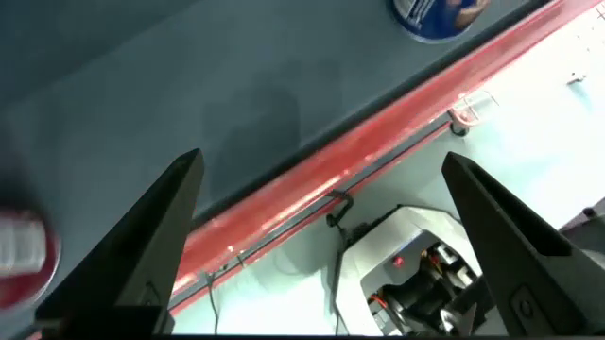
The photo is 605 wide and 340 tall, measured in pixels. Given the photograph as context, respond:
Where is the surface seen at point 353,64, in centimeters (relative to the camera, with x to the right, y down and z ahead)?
(3.6, -7.9, 22.1)

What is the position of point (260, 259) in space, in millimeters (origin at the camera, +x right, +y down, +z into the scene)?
(-147, 291, 1075)

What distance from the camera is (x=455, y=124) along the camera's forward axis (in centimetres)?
114.9

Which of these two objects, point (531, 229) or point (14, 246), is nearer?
point (531, 229)

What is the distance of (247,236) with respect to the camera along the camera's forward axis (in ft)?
0.743

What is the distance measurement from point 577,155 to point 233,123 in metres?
1.511

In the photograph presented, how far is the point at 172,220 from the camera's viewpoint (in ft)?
0.317

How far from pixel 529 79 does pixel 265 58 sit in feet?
4.481

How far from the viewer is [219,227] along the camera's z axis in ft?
0.670

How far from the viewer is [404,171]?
1.138 meters

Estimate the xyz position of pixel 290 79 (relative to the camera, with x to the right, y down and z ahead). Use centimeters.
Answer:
(-0.9, -6.8, 21.8)

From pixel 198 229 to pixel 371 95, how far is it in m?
0.148

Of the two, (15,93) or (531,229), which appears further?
(15,93)

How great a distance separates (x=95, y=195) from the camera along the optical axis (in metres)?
0.203

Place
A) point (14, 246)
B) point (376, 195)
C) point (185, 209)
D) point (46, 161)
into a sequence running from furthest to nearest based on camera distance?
point (376, 195)
point (46, 161)
point (14, 246)
point (185, 209)

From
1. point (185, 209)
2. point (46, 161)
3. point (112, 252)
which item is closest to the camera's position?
point (112, 252)

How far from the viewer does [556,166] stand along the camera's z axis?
120.6cm

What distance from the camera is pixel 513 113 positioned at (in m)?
1.221

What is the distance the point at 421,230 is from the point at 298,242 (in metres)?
0.412

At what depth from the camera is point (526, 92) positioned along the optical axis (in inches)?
47.05

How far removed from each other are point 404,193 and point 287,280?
52.1 centimetres

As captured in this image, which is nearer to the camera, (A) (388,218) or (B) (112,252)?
(B) (112,252)

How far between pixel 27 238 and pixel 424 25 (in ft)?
0.932
